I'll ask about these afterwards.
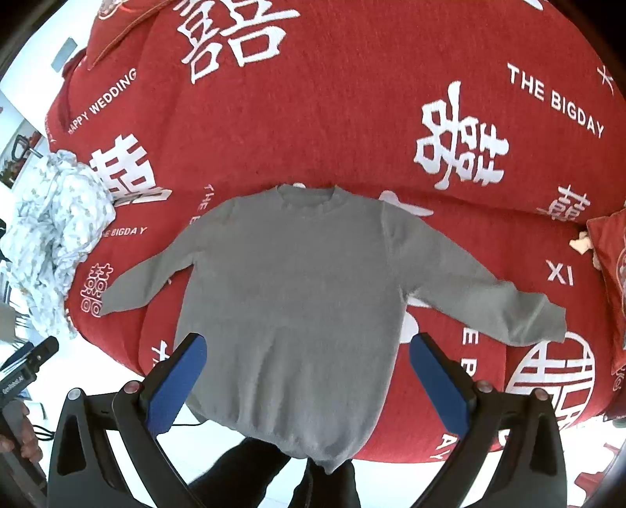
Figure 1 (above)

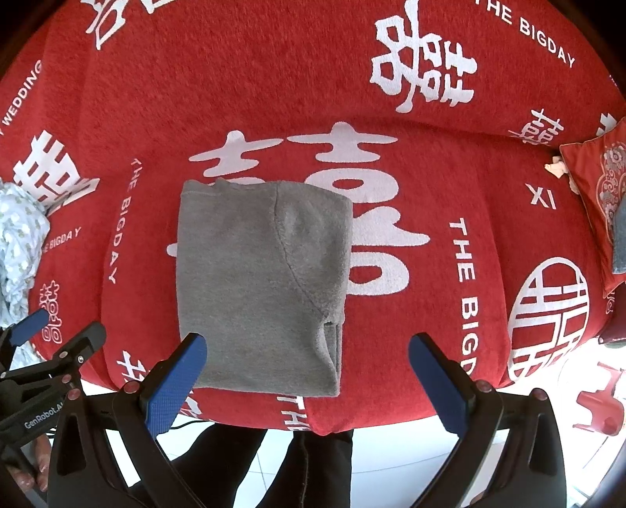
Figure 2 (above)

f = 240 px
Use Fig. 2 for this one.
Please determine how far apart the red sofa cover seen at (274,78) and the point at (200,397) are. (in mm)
~482 mm
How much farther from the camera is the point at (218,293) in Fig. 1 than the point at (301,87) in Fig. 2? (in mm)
144 mm
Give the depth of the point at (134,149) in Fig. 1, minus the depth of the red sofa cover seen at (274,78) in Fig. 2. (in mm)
200 mm
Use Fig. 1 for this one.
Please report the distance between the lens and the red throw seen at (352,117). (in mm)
~329 mm
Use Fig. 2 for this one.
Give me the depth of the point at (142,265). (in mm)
~345 mm
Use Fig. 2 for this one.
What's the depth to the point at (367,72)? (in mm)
~248 mm
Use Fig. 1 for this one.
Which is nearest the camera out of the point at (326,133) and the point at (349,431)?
The point at (349,431)
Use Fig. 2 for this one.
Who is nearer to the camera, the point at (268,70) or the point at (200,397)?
The point at (268,70)
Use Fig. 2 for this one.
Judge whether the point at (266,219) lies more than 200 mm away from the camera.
Yes
